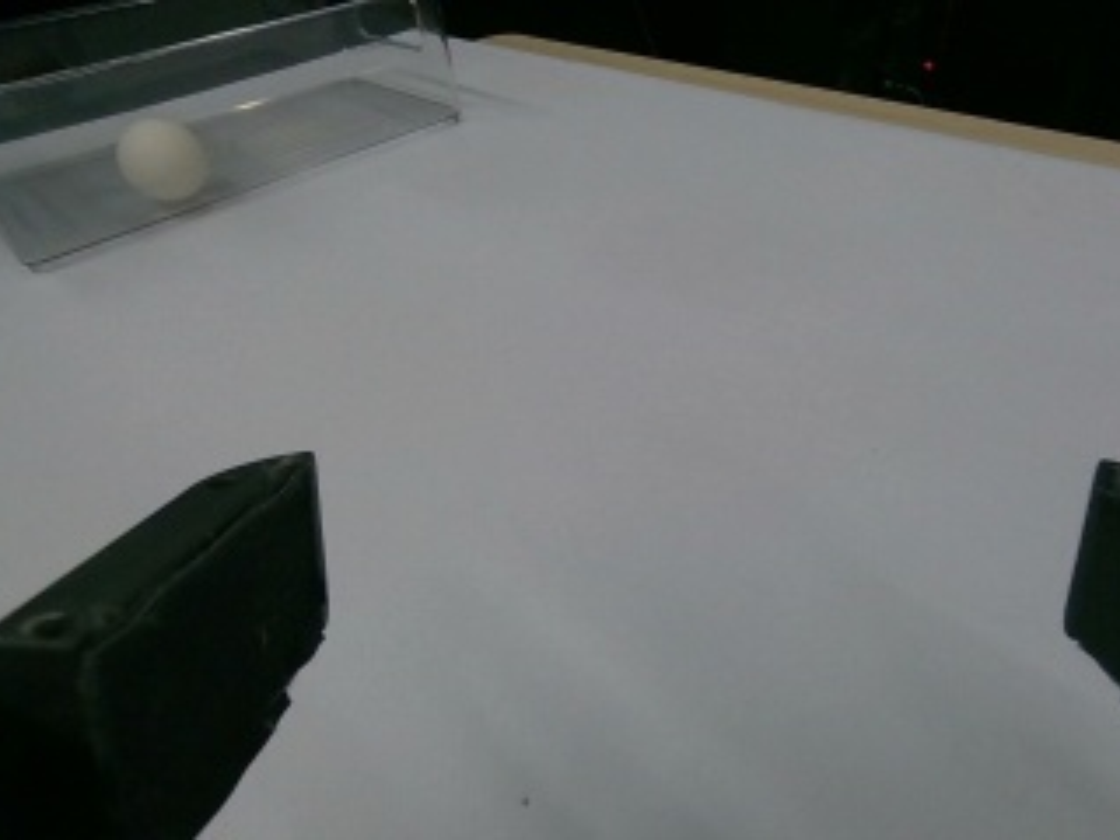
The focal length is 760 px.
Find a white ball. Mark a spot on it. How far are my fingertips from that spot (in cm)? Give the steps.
Where the fingertips would meet: pixel (678, 463), depth ~ 11.2 cm
White ball: pixel (159, 152), depth ~ 37.1 cm
Ahead = object depth - fingertip depth = 37.1 - 11.2 = 25.9 cm
Right of the fingertips ~ -23.4 cm
Down from the fingertips ~ -13.8 cm
Straight-line distance = sqrt(ahead**2 + right**2 + down**2) = sqrt(25.9**2 + (-23.4)**2 + (-13.8)**2) = 37.5 cm
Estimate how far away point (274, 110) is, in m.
0.412
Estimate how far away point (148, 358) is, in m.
0.294
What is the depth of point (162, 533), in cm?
6.9
